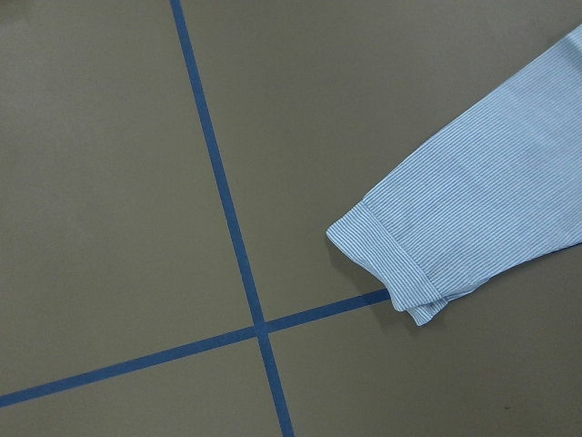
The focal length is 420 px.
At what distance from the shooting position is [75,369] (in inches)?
15.07

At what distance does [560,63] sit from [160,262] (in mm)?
410

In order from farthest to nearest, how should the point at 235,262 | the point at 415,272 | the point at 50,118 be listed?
the point at 50,118 > the point at 235,262 > the point at 415,272

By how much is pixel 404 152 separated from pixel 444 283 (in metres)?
0.122

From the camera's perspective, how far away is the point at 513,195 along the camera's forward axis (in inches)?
14.68

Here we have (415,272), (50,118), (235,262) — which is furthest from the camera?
(50,118)

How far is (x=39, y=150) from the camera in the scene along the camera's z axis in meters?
0.414

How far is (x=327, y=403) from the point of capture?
1.190 ft

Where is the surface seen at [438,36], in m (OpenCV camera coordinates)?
(0.139, -0.173, 0.398)

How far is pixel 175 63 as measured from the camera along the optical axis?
41.5 centimetres

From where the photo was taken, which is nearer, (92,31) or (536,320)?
(536,320)

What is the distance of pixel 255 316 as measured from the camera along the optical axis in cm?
37.7

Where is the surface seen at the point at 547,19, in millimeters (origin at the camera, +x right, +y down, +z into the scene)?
(239, -188, 392)

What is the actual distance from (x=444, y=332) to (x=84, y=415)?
1.070 ft

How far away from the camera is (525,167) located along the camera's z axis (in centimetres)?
37.4

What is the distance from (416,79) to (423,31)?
4.9 centimetres

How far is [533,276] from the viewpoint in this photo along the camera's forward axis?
363mm

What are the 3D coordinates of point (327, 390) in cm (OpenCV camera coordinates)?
(3.1, 14.6, 36.4)

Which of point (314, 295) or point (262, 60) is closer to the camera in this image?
point (314, 295)

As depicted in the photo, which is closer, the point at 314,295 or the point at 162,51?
the point at 314,295

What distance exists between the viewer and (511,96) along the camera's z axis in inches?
15.14

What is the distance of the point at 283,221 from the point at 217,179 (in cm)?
7.4

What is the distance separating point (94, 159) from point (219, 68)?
15.0 cm
